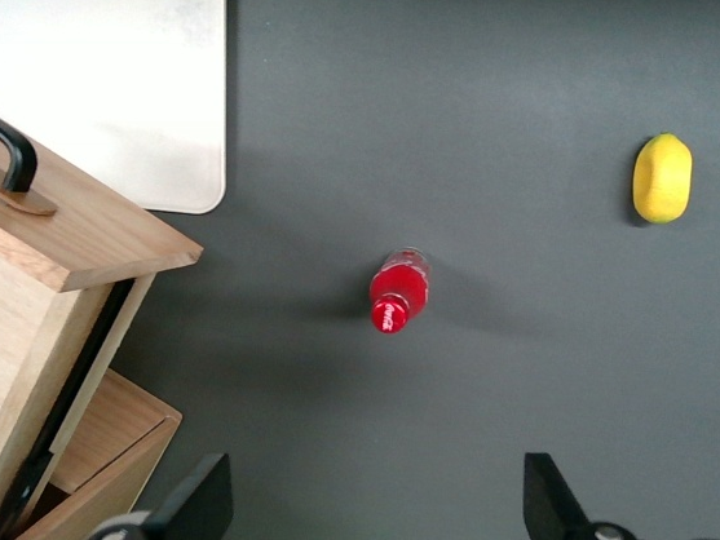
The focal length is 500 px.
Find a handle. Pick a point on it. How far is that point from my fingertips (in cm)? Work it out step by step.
Where the fingertips would meet: at (372, 463), depth ~ 15.5 cm
Handle: at (22, 169), depth ~ 29.2 cm
Ahead = object depth - fingertip depth = 29.2 - 15.5 = 13.7 cm
Right of the fingertips ~ -21.6 cm
Down from the fingertips ~ -12.6 cm
Total distance = sqrt(ahead**2 + right**2 + down**2) = sqrt(13.7**2 + (-21.6)**2 + (-12.6)**2) = 28.5 cm
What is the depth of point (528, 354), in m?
0.566
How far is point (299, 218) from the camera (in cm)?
55.3
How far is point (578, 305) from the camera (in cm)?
54.7
